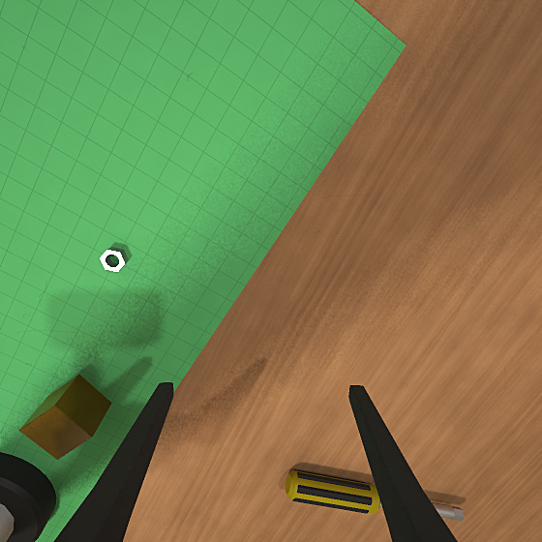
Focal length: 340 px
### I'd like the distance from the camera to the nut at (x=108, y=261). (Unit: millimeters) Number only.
205

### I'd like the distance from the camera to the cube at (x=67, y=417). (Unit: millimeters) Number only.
207

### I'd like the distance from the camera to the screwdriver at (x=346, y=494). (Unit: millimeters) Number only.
263

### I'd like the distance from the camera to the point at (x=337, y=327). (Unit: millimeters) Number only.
233

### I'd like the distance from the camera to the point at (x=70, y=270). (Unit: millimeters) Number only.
209

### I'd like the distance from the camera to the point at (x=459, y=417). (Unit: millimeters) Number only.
265

